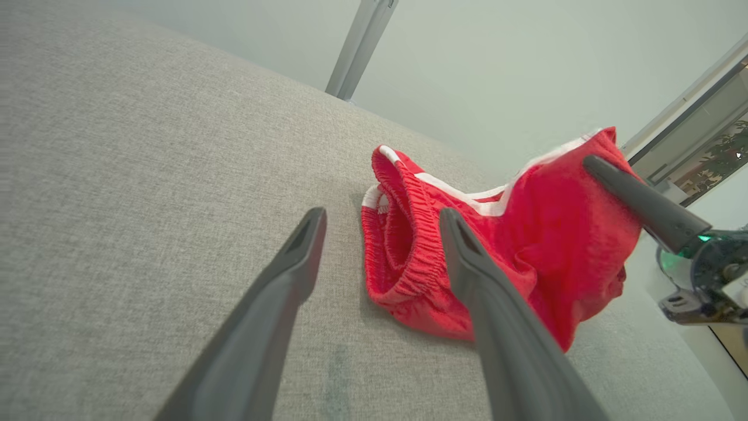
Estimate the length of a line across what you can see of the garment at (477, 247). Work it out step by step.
Actual size ~ 18.2 cm
Edge pixels: (365, 257), (638, 235)
Apparent size = sqrt((638 - 365)**2 + (257 - 235)**2) = 274 px
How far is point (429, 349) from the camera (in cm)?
17.4
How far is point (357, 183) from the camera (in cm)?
25.0
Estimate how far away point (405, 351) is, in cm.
16.6
